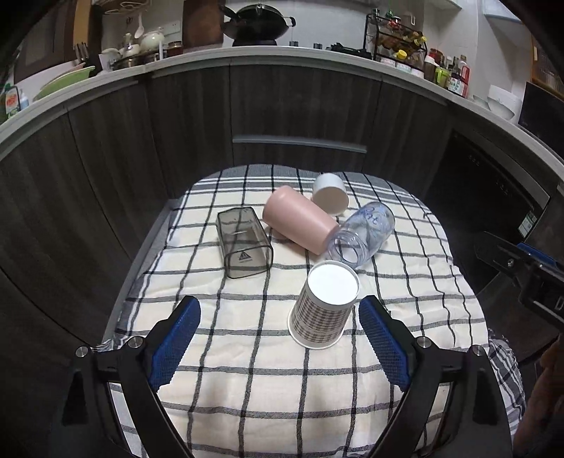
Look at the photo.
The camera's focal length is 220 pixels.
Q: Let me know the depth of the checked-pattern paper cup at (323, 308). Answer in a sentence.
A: From the viewpoint of this photo, the checked-pattern paper cup at (323, 308) is 7.3 in away.
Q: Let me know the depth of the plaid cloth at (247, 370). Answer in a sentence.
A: From the viewpoint of this photo, the plaid cloth at (247, 370) is 8.3 in away.
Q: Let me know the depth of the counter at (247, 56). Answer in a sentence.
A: From the viewpoint of this photo, the counter at (247, 56) is 23.0 in away.
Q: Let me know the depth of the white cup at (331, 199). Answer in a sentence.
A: From the viewpoint of this photo, the white cup at (331, 199) is 15.0 in away.
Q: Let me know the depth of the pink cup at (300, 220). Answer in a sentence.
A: From the viewpoint of this photo, the pink cup at (300, 220) is 12.4 in away.
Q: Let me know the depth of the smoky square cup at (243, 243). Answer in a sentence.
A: From the viewpoint of this photo, the smoky square cup at (243, 243) is 11.0 in away.
